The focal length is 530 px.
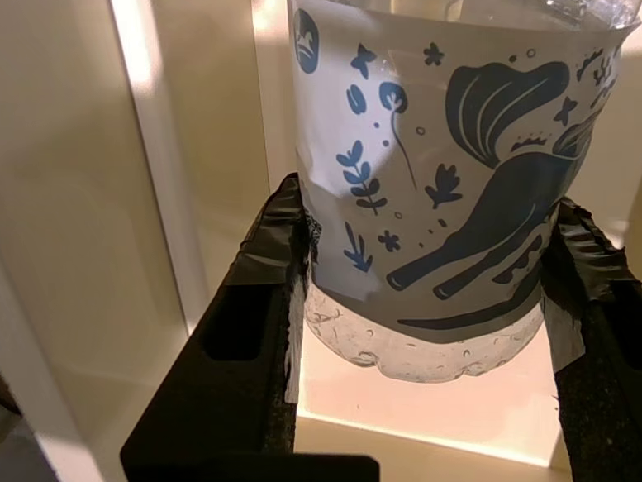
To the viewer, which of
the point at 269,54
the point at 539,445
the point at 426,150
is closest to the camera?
the point at 426,150

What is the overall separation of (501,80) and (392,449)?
27.1 centimetres

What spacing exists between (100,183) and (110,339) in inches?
1.86

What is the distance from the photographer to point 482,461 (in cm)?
29.7

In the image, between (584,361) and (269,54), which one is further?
(269,54)

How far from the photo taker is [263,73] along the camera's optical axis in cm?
19.7

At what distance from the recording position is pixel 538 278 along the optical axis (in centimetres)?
11.0

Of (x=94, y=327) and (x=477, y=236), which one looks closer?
(x=477, y=236)

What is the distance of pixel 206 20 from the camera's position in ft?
0.527

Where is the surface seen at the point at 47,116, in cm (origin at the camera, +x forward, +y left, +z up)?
(13.0, 6.4, 2.9)

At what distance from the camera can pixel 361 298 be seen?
108mm

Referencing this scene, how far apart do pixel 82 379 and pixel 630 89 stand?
19.3 centimetres

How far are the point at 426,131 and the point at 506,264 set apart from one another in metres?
0.032

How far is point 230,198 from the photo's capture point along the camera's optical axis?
19.7cm

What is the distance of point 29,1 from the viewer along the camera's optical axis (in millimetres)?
120

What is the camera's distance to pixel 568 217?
11.3 cm

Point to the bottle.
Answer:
[455, 159]

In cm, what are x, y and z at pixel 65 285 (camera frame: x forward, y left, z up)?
(14.4, 6.5, -1.1)
